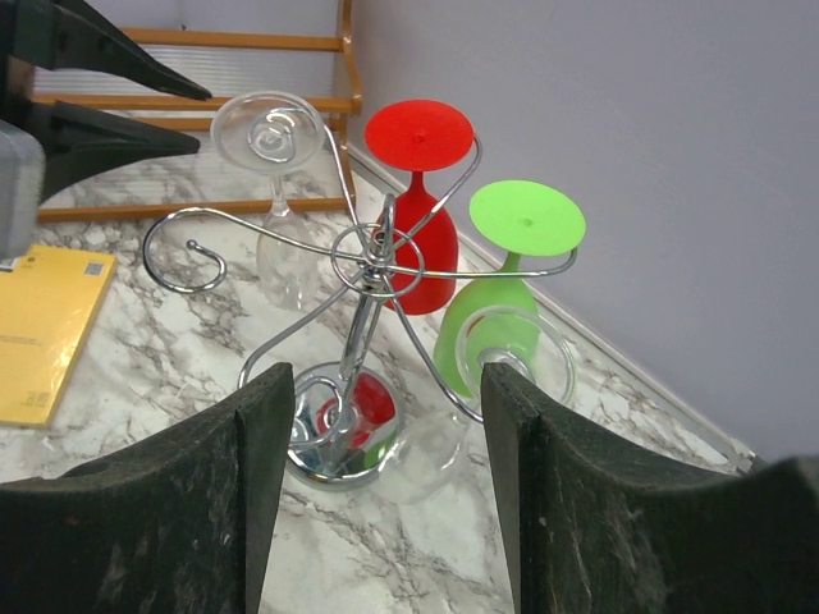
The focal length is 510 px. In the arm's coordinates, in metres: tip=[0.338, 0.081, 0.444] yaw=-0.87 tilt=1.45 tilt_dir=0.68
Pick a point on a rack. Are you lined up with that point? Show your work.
Rack: at (361, 308)
Spot straight below the gripper: (317, 554)
Error right in the picture ≈ 0.005 m
Error up in the picture ≈ 0.108 m
Picture right, in the arm's axes = (cos(yaw), sin(yaw)) = (cos(-0.87), sin(-0.87)) = (0.645, -0.764)
Picture up, in the arm's axes = (-sin(yaw), cos(yaw)) = (0.764, 0.645)
Move = error right * picture right + error up * picture up = 0.005 * (0.645, -0.764) + 0.108 * (0.764, 0.645) = (0.086, 0.066) m
Goal = tip + move = (0.338, 0.081) + (0.086, 0.066) = (0.424, 0.147) m
Length of the move = sqrt(0.086^2 + 0.066^2) = 0.108 m
Lined up (within 0.02 m)? 0.108 >= 0.02, so no
